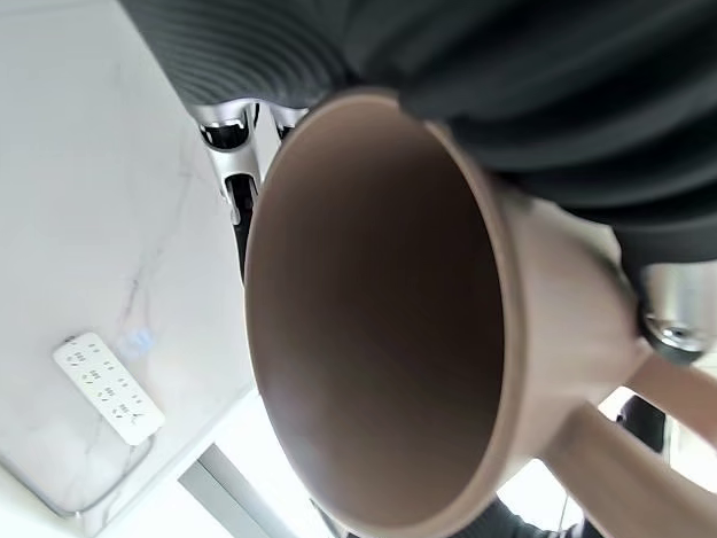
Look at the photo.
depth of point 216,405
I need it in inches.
26.3 inches

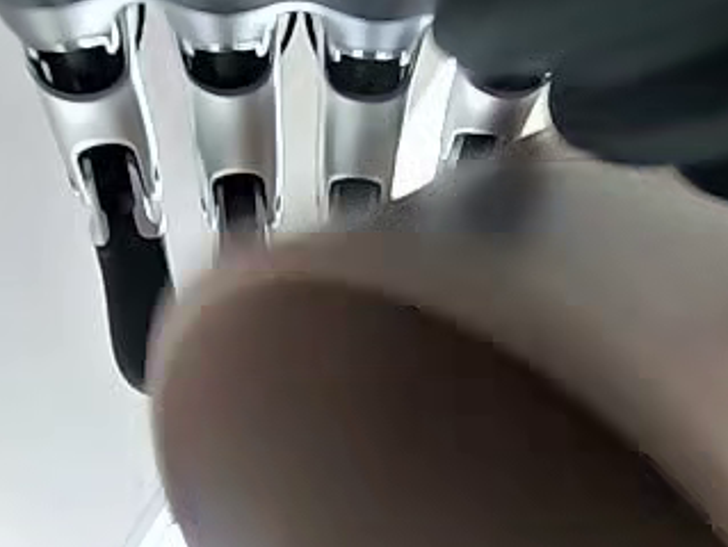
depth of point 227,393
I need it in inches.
4.4 inches

